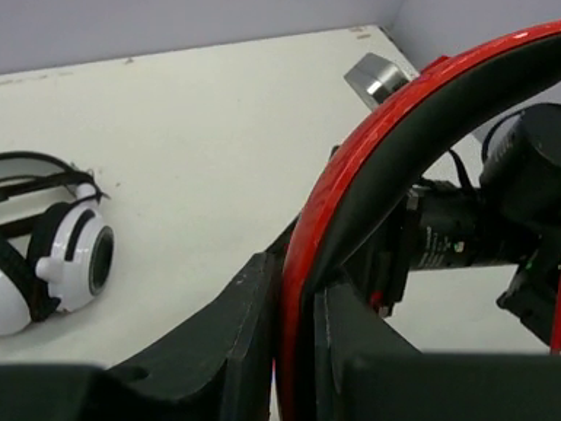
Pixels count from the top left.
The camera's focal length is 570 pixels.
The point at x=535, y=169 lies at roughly 0.314 metres from the camera.
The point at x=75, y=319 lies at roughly 0.551 metres from the camera.
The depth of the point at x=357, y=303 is 0.105 metres.
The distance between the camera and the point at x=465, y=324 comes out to 0.651 metres.
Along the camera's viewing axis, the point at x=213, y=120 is 0.754 metres out.
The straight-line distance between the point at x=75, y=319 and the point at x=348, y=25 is 0.664 metres.
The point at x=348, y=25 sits 0.961 metres from the camera.
